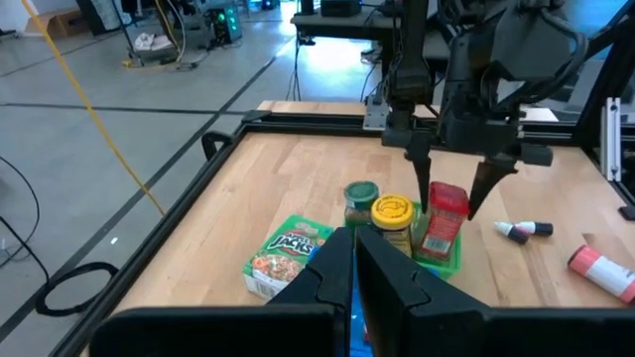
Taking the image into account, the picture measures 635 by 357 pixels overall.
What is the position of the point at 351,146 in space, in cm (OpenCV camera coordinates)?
(6.9, -7.8, 70.5)

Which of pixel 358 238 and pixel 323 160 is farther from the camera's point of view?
pixel 323 160

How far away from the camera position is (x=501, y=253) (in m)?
0.450

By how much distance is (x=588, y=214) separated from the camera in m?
0.496

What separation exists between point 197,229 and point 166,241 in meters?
0.051

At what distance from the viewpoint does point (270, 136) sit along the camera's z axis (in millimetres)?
766

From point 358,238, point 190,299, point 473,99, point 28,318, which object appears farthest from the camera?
point 28,318

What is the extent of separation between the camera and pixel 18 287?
1528mm

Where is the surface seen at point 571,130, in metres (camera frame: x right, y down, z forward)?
(0.520, -0.107, 0.656)

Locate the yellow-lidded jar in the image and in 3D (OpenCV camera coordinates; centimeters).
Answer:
[391, 220], at (8.0, 4.4, 36.4)

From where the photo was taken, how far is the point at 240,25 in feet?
16.311

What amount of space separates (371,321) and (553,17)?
299mm

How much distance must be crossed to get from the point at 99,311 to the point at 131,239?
1.530 metres

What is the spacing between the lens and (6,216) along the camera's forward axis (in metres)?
1.952

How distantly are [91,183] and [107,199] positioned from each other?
0.278 meters

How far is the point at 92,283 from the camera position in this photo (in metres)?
1.483

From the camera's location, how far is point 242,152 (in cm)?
71.6

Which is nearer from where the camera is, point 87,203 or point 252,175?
point 252,175
